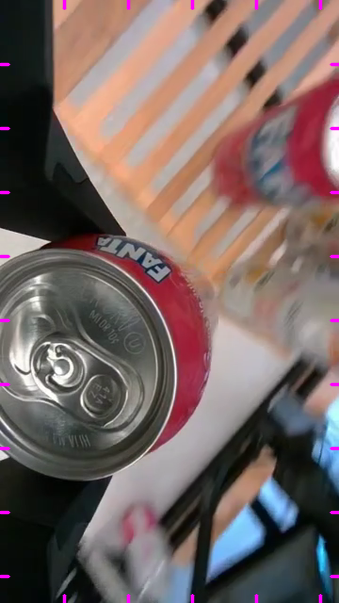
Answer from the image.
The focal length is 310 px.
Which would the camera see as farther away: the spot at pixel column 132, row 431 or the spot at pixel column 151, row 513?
The spot at pixel column 151, row 513.

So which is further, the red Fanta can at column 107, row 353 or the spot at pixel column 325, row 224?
The spot at pixel column 325, row 224.

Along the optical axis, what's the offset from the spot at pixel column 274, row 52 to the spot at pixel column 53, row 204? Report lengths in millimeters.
-191mm.

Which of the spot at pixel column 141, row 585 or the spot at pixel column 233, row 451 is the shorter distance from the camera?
The spot at pixel column 141, row 585.

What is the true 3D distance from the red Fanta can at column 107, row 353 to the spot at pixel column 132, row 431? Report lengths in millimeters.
20mm.

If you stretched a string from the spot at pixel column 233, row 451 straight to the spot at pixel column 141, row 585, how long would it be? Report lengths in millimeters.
256mm.

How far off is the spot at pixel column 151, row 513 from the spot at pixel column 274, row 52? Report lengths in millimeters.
676mm.

